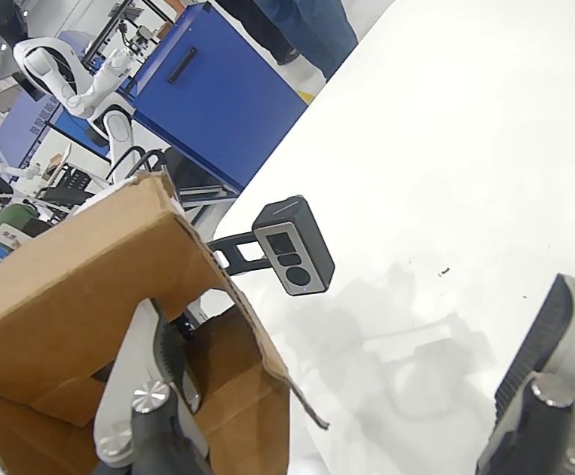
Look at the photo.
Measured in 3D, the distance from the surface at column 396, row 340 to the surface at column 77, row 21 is 640 cm.
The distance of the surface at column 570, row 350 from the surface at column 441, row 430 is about 23 cm.
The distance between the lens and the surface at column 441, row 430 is 26 cm.
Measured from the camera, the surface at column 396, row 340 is 32 cm away.
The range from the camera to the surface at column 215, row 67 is 131 cm.
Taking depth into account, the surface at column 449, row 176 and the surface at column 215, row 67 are 113 cm apart.
